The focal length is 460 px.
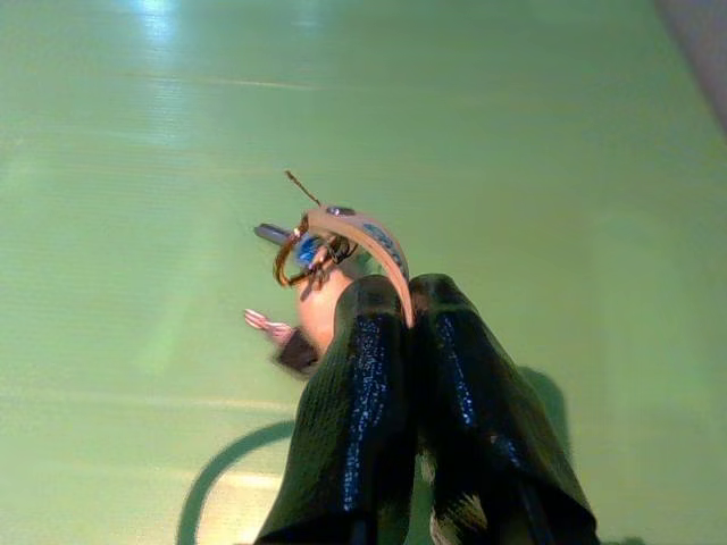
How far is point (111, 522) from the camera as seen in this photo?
12.8 centimetres

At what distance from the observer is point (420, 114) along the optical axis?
0.227m

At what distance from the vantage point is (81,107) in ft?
0.725

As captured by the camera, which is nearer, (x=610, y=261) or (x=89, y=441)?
(x=89, y=441)

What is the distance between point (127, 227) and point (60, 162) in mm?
53

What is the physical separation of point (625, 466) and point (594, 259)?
0.255ft

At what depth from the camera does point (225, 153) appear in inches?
8.14

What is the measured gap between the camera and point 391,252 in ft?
0.316

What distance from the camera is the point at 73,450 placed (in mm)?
138

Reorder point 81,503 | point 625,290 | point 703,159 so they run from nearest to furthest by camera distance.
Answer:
point 81,503
point 625,290
point 703,159

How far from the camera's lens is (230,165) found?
0.666 ft

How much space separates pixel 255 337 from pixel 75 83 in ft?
0.580

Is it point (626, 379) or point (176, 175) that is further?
point (176, 175)

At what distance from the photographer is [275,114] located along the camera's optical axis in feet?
0.731

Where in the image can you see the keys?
[304,251]

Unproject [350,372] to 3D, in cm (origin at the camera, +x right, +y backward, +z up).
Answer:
(-0.2, -6.6, -1.5)

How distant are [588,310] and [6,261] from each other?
0.721 feet

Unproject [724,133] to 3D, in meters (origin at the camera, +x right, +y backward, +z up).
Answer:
(0.179, -0.228, 0.068)
